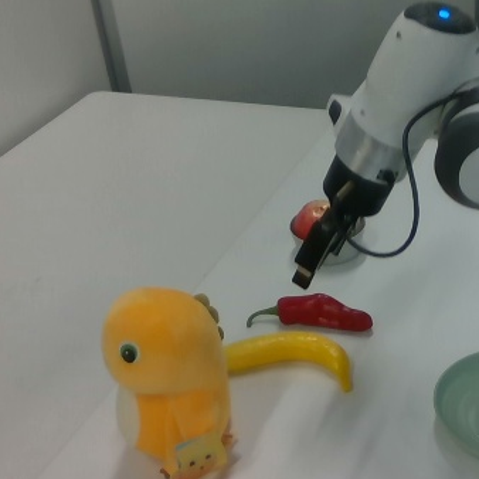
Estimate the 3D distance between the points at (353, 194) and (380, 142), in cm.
7.7
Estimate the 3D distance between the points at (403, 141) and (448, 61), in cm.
9.6
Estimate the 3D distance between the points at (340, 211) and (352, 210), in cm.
1.3
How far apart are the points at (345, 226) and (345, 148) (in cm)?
10.4
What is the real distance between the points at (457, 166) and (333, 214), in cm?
19.5
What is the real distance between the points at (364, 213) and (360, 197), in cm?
2.4
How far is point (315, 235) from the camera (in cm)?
95.9
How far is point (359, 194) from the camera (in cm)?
94.9
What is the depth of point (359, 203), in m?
0.956
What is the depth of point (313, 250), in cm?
96.7
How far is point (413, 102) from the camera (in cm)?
86.2
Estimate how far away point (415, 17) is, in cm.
83.4
